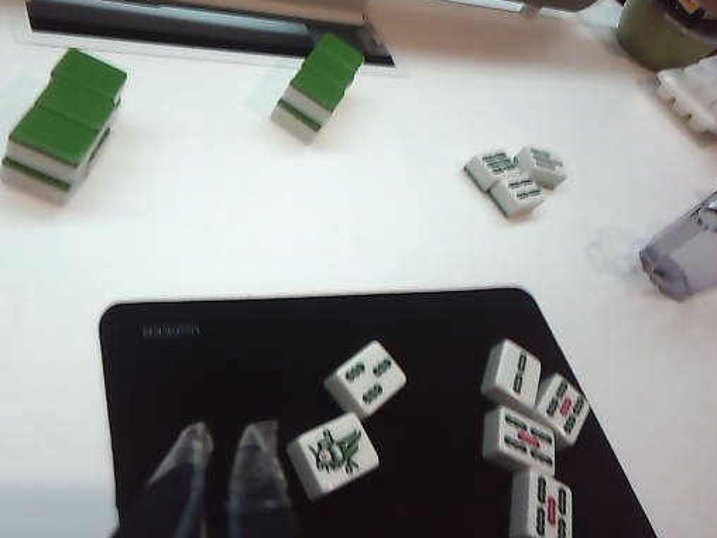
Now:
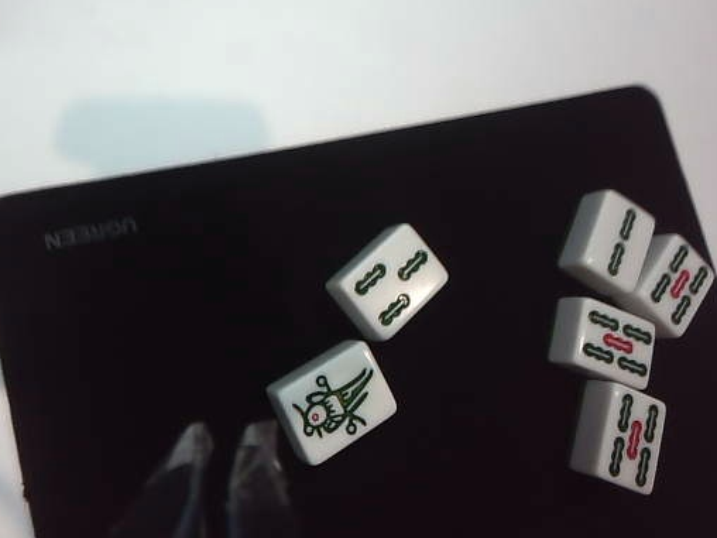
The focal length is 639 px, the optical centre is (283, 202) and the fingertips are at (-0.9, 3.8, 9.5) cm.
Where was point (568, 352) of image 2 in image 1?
[494, 444]
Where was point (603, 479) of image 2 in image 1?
[532, 536]
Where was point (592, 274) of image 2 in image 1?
[503, 393]
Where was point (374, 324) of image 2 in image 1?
[360, 402]
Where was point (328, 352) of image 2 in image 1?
[332, 419]
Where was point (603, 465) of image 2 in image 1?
[531, 526]
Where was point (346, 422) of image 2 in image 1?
[345, 464]
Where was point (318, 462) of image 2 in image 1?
[327, 491]
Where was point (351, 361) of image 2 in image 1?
[347, 424]
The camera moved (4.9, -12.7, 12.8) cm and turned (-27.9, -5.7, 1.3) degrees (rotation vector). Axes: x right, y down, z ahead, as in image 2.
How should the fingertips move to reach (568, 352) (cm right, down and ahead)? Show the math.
In image 1: (494, 444)
Lens distortion: small
Corrected for the turn = (494, 444) rotated by (27.9, 5.7, -1.3) degrees = (555, 119)
Shift in y = 119 − 352 = -233 px
Pixels from centre = 119 − 202 = -83 px
Depth = (focal length × move down − pixels from centre × move ahead) / shift = (639 × (-12.7) − (-83) × 12.8) / (-233) = (-8115.3 − (-1062.4)) / (-233) = -7052.9 / (-233) = 30.3 cm
Right of the camera = (x − centre x) × depth / focal length = (568 − 283) × 30.3 / 639 = 13.5 cm
Down from the camera = (y − centre y) × depth / focal length = (352 − 202) × 30.3 / 639 = 7.1 cm
From the fingertips = (right, down, depth) − fingertips = (13.5, 7.1, 30.3) − (-0.9, 3.8, 9.5) = (14.4, 3.3, 20.8) cm
Would closing now pinch that exact spot? no
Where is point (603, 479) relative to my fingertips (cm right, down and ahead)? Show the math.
In image 1: (532, 536)
Lens distortion: small
Corrected for the turn = (532, 536) rotated by (27.9, 5.7, -1.3) degrees = (579, 199)
Shift in y = 199 − 479 = -280 px
Pixels from centre = 199 − 202 = -3 px
Depth = (focal length × move down − pixels from centre × move ahead) / shift = (639 × (-12.7) − (-3) × 12.8) / (-280) = (-8115.3 − (-38.4)) / (-280) = -8076.9 / (-280) = 28.8 cm
Right of the camera = (x − centre x) × depth / focal length = (603 − 283) × 28.8 / 639 = 14.4 cm
Down from the camera = (y − centre y) × depth / focal length = (479 − 202) × 28.8 / 639 = 12.5 cm
From the fingertips = (right, down, depth) − fingertips = (14.4, 12.5, 28.8) − (-0.9, 3.8, 9.5) = (15.3, 8.7, 19.3) cm
Would closing now pinch that exact spot? no
